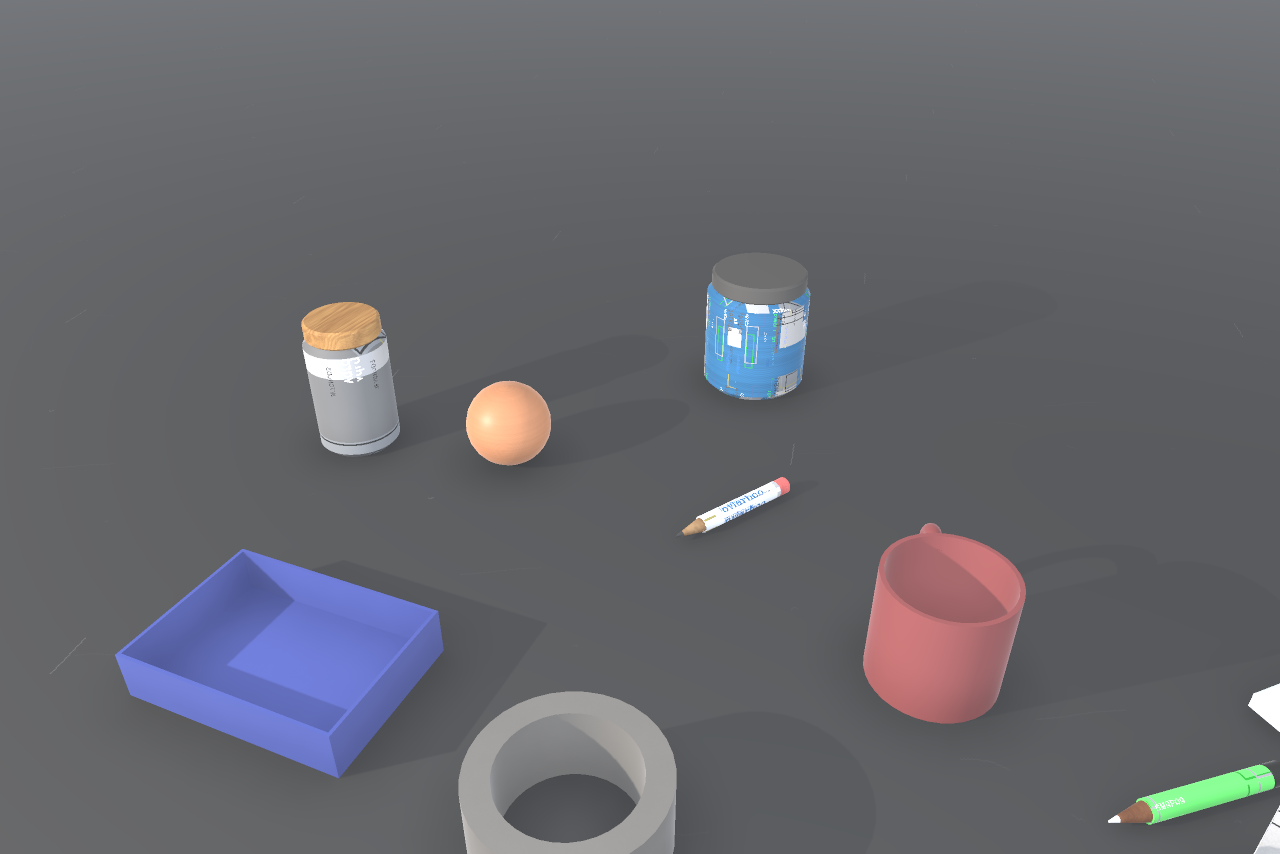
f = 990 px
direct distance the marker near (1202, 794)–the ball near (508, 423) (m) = 0.496
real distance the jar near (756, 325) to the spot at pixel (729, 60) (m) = 1.380
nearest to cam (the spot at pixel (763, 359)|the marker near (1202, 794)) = marker near (1202, 794)
